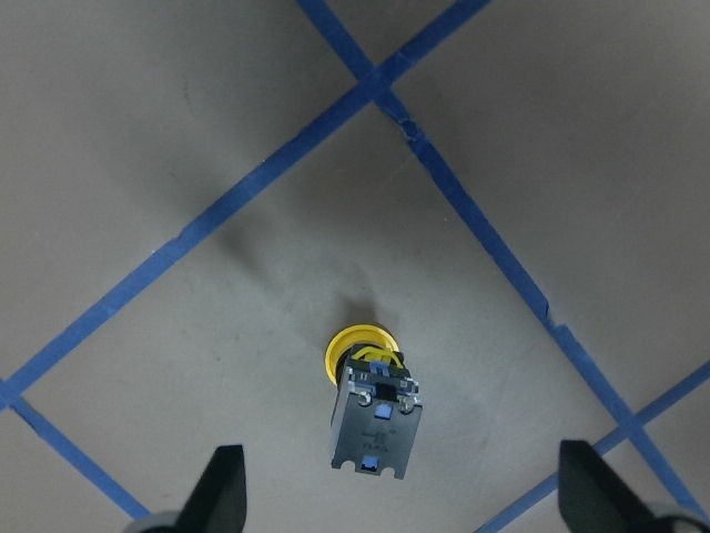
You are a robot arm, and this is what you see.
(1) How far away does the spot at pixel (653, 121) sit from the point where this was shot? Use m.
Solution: 0.254 m
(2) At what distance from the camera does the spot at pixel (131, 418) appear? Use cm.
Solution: 27.0 cm
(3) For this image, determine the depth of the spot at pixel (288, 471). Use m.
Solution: 0.285 m
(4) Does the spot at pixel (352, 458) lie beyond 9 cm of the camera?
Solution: yep
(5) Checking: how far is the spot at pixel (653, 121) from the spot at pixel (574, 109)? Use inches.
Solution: 1.7 in
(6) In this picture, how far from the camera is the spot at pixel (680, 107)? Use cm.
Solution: 25.4 cm
